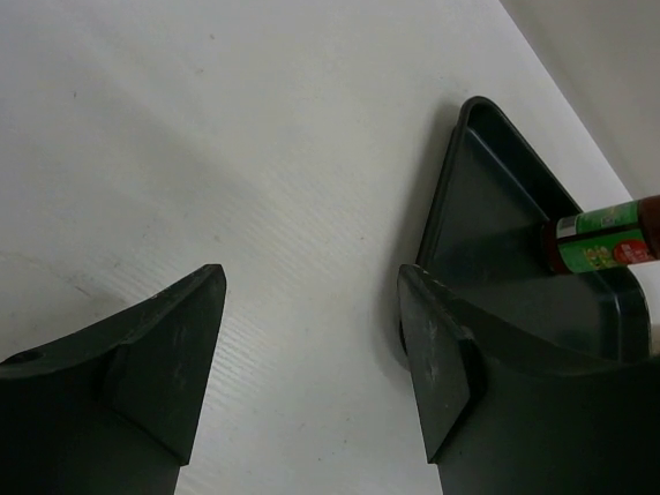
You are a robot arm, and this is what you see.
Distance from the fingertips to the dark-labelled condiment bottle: 32cm.
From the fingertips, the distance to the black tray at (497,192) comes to 29cm.
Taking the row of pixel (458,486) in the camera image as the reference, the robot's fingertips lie above it.
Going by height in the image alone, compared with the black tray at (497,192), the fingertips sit lower.
